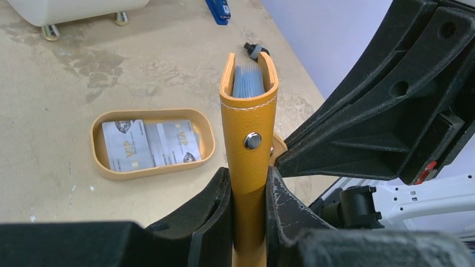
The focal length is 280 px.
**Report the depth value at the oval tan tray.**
Around 48.6 centimetres

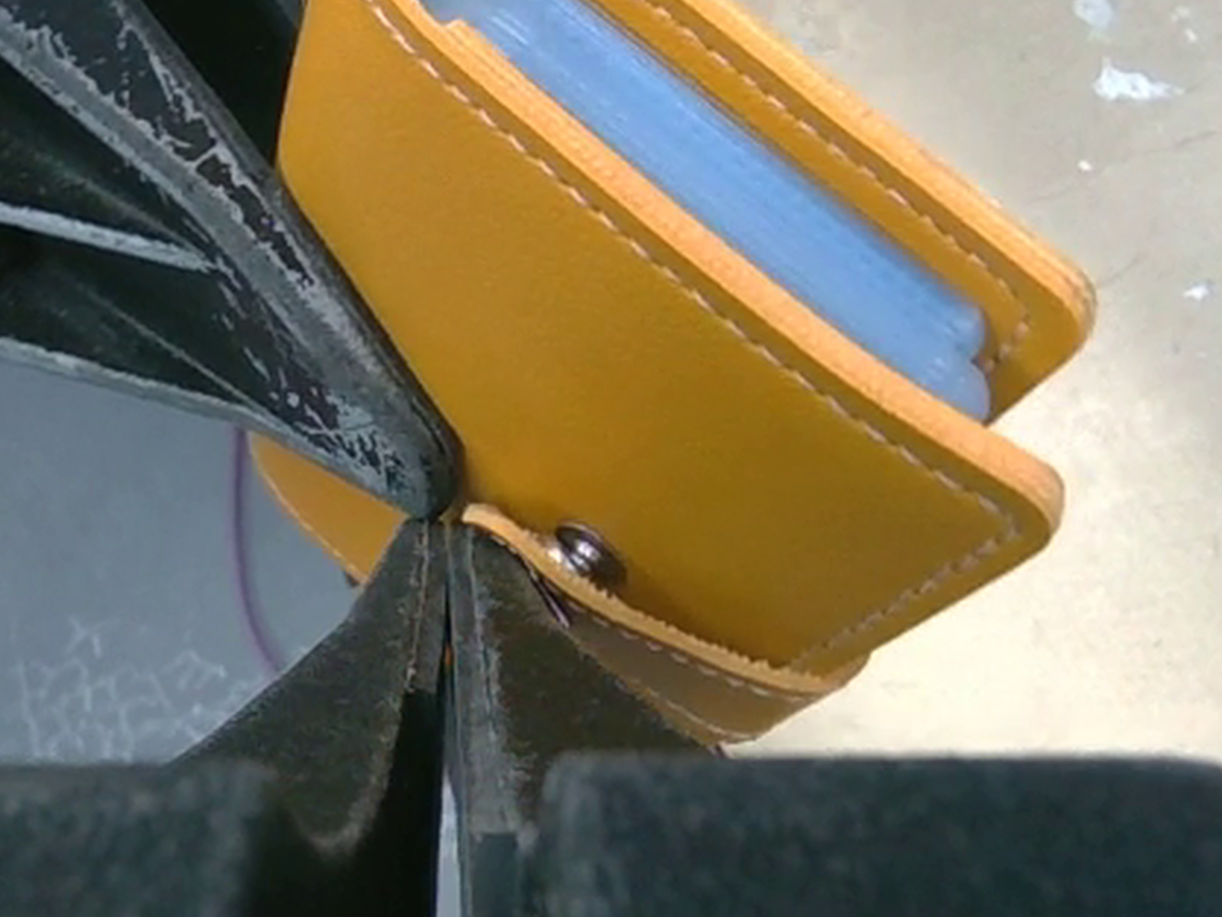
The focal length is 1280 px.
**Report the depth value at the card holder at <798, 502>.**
Around 10.3 centimetres

